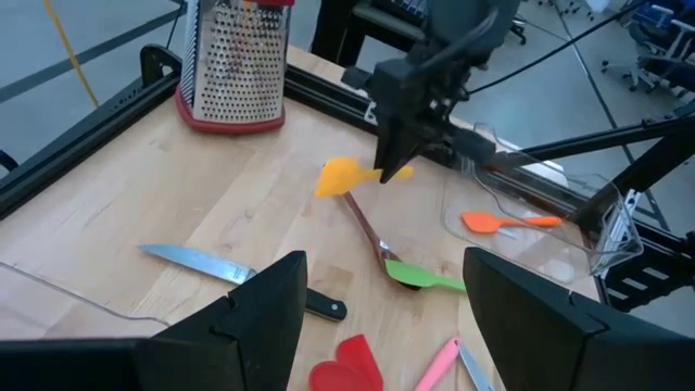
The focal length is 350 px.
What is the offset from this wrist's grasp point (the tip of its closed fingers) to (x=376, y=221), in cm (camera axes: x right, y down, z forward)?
(2.6, 1.1, 38.1)

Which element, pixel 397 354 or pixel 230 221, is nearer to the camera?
pixel 397 354

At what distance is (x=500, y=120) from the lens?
2768 millimetres

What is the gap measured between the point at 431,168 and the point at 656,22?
219.50 inches

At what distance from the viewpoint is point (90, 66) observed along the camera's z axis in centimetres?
178.4

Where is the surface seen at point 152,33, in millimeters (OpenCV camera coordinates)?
(-1214, -1018, 2135)

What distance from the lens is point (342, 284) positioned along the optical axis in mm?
410

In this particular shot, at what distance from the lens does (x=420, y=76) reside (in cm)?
31.2

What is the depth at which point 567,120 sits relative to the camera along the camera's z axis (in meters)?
3.185

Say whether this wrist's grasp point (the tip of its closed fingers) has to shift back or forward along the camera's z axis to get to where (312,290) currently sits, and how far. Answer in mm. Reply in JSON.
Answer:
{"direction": "forward", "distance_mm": 264}

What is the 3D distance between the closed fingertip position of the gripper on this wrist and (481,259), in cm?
2.9

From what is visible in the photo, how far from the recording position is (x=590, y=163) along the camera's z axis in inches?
95.32

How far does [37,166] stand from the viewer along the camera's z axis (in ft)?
1.211

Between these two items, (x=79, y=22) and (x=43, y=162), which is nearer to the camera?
(x=43, y=162)

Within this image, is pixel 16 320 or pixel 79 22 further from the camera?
pixel 79 22

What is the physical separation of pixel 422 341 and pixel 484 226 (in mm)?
230

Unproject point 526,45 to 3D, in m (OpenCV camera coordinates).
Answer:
(2.127, -1.867, 4.222)

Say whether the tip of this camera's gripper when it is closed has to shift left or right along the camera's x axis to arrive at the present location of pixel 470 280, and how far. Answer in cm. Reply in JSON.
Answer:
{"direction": "right", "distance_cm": 2.4}

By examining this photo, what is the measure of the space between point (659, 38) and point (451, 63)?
5.738 m

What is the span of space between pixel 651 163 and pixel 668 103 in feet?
18.192

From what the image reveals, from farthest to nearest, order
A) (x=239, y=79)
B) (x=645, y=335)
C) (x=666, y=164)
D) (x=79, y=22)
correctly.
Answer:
(x=79, y=22), (x=666, y=164), (x=239, y=79), (x=645, y=335)

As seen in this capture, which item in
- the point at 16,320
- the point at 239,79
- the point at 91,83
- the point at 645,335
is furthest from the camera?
the point at 91,83

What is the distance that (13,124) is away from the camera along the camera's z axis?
1425mm

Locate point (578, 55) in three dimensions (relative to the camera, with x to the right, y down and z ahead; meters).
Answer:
(3.059, -1.925, 4.674)

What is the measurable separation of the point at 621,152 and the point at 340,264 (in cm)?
319.1

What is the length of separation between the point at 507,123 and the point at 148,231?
9.442 feet

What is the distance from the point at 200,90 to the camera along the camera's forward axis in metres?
0.457
